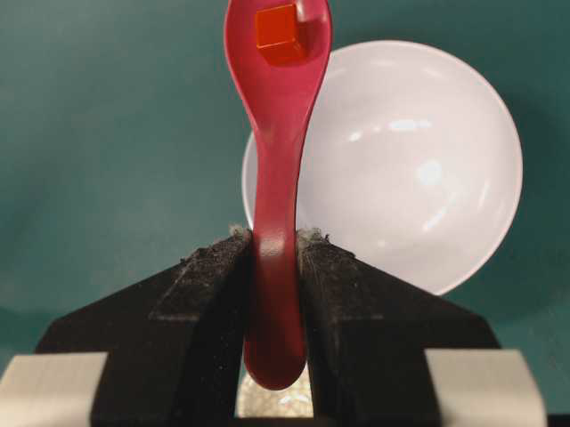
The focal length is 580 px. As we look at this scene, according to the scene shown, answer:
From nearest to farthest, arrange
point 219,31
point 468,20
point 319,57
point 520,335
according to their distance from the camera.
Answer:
point 319,57 < point 520,335 < point 468,20 < point 219,31

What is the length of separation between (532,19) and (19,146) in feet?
1.34

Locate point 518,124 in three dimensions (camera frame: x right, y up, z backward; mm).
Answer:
(151, 62, -369)

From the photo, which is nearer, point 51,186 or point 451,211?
point 451,211

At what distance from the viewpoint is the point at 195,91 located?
44.8 centimetres

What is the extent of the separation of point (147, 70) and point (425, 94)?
23.1 cm

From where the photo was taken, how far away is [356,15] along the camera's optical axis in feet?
1.38

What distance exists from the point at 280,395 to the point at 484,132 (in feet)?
0.66

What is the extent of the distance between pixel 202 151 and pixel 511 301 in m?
0.24

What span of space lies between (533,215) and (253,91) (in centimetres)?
24.5

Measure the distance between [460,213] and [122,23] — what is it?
12.64 inches

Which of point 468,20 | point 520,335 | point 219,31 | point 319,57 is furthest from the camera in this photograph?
point 219,31

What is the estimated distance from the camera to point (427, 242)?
1.143 ft

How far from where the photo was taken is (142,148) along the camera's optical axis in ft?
1.48

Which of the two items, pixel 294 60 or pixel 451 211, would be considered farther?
pixel 451 211

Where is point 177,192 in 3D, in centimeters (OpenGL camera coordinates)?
(-7.8, 2.2, -43.3)

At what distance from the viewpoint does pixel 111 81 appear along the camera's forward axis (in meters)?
0.47

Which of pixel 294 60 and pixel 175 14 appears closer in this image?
pixel 294 60

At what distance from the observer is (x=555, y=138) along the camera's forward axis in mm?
360

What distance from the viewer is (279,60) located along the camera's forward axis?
0.571ft

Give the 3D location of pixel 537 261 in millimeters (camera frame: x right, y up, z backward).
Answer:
(154, -24, -348)

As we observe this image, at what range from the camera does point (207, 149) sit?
0.43m

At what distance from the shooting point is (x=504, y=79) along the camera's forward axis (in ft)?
1.24
